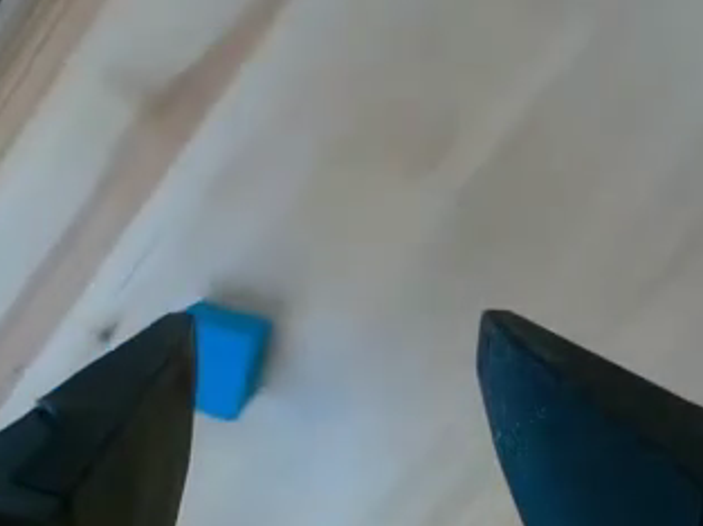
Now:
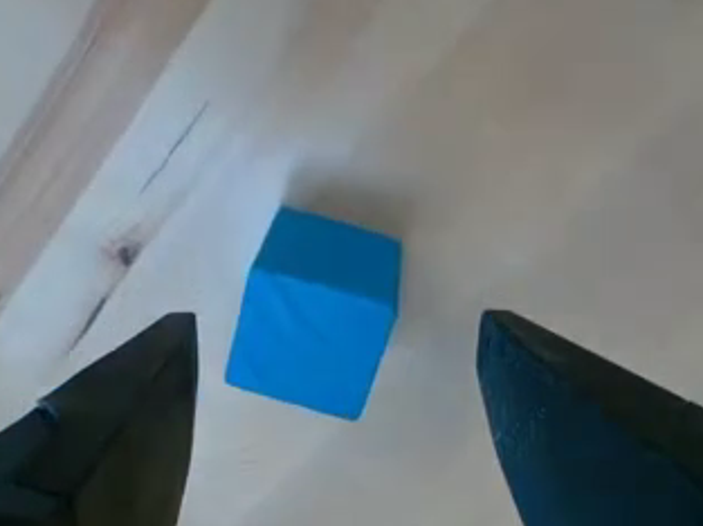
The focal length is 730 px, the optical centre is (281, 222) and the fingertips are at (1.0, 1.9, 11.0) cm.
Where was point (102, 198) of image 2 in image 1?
[92, 298]
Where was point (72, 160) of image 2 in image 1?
[78, 273]
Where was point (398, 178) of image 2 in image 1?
[271, 281]
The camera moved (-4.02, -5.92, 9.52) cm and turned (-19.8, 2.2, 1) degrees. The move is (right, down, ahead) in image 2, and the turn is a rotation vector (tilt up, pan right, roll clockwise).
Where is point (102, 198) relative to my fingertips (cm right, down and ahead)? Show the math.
In image 1: (92, 298)
Lens distortion: small
With the camera's turn undone = (92, 298) rotated by (19.8, -2.2, -1) degrees = (56, 45)
Disparity in y = 45 − 198 = -153 px
Pixels from centre = 45 − 222 = -177 px
Depth = (focal length × move down − pixels from centre × move ahead) ÷ disparity = (730 × (-5.92) − (-177) × 9.52) ÷ (-153) = (-4321.6 − (-1685.04)) ÷ (-153) = -2636.56 ÷ (-153) = 17.2 cm
Right of the camera = (x − centre x) × depth ÷ focal length = (102 − 281) × 17.2 ÷ 730 = -4.2 cm
Down from the camera = (y − centre y) × depth ÷ focal length = (198 − 222) × 17.2 ÷ 730 = -0.6 cm
From the fingertips = (right, down, depth) − fingertips = (-4.2, -0.6, 17.2) − (1.0, 1.9, 11.0) = (-5.2, -2.5, 6.2) cm
Between the fingers? no
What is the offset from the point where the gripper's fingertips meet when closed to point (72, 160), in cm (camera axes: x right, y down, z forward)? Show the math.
In image 1: (78, 273)
Lens distortion: small
With the camera's turn undone = (78, 273) rotated by (19.8, -2.2, -1) degrees = (38, 19)
Disparity in y = 19 − 160 = -141 px
Pixels from centre = 19 − 222 = -203 px
Depth = (focal length × move down − pixels from centre × move ahead) ÷ disparity = (730 × (-5.92) − (-203) × 9.52) ÷ (-141) = (-4321.6 − (-1932.56)) ÷ (-141) = -2389.04 ÷ (-141) = 16.9 cm
Right of the camera = (x − centre x) × depth ÷ focal length = (72 − 281) × 16.9 ÷ 730 = -4.8 cm
Down from the camera = (y − centre y) × depth ÷ focal length = (160 − 222) × 16.9 ÷ 730 = -1.4 cm
From the fingertips = (right, down, depth) − fingertips = (-4.8, -1.4, 16.9) − (1.0, 1.9, 11.0) = (-5.8, -3.3, 5.9) cm
Between the fingers? no
